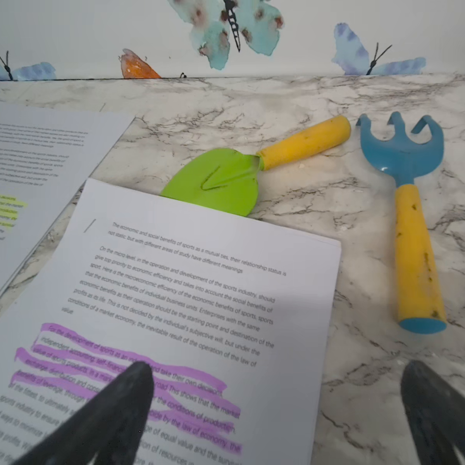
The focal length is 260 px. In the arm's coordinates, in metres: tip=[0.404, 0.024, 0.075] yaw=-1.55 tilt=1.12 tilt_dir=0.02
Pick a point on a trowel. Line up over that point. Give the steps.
Trowel: pixel (218, 181)
Where the gripper would land: (272, 403)
Offset right in the image ≈ -0.044 m
Offset up in the image ≈ 0.142 m
Image right, in the arm's axes = (cos(yaw), sin(yaw)) = (cos(-1.55), sin(-1.55)) = (0.021, -1.000)
Image up, in the arm's axes = (-sin(yaw), cos(yaw)) = (1.000, 0.021)
Move = offset right * image right + offset up * image up = -0.044 * (0.021, -1.000) + 0.142 * (1.000, 0.021) = (0.141, 0.047) m
Goal = tip + move = (0.404, 0.024) + (0.141, 0.047) = (0.545, 0.071) m
Length of the move = sqrt(0.141^2 + 0.047^2) = 0.149 m
Lined up to begin with (within 0.02 m)? 0.149 >= 0.02, so no
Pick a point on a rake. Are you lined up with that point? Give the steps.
Rake: pixel (401, 153)
Where the gripper would land: (272, 403)
Offset right in the image ≈ 0.113 m
Offset up in the image ≈ 0.170 m
Image right, in the arm's axes = (cos(yaw), sin(yaw)) = (cos(-1.55), sin(-1.55)) = (0.021, -1.000)
Image up, in the arm's axes = (-sin(yaw), cos(yaw)) = (1.000, 0.021)
Move = offset right * image right + offset up * image up = 0.113 * (0.021, -1.000) + 0.170 * (1.000, 0.021) = (0.172, -0.109) m
Goal = tip + move = (0.404, 0.024) + (0.172, -0.109) = (0.576, -0.085) m
Length of the move = sqrt(0.172^2 + (-0.109)^2) = 0.204 m
Lined up (within 0.02 m)? 0.204 >= 0.02, so no
